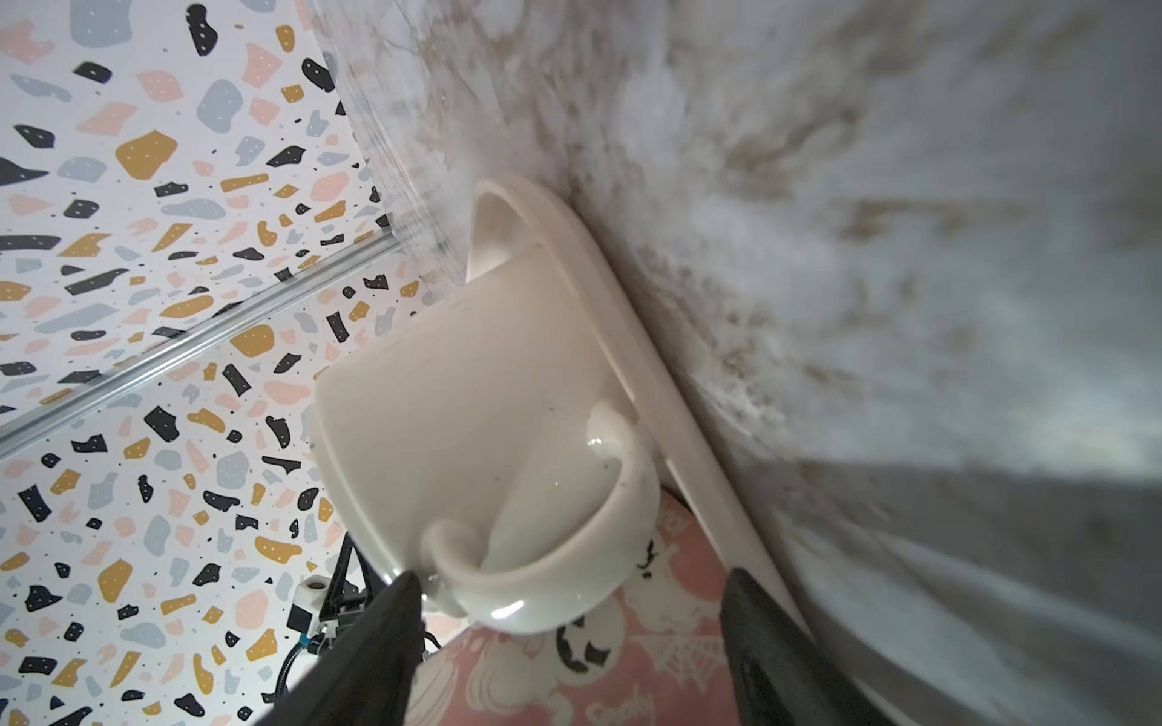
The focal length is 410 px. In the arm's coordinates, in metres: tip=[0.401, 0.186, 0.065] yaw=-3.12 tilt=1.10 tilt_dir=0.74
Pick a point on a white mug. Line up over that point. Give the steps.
White mug: at (474, 434)
Where the gripper would land: (719, 476)
Gap right in the picture: about -0.039 m
Gap up in the picture: about 0.014 m
Picture right, in the arm's axes = (cos(yaw), sin(yaw)) = (cos(-3.12), sin(-3.12)) = (-1.000, -0.022)
Picture up, in the arm's axes = (-sin(yaw), cos(yaw)) = (0.022, -1.000)
Move = gap right * picture right + gap up * picture up = -0.039 * (-1.000, -0.022) + 0.014 * (0.022, -1.000) = (0.039, -0.013) m
New position = tip + move = (0.401, 0.186) + (0.039, -0.013) = (0.440, 0.173) m
Distance to move = sqrt(0.039^2 + (-0.013)^2) = 0.041 m
Already lined up (within 0.02 m)? 0.041 >= 0.02, so no
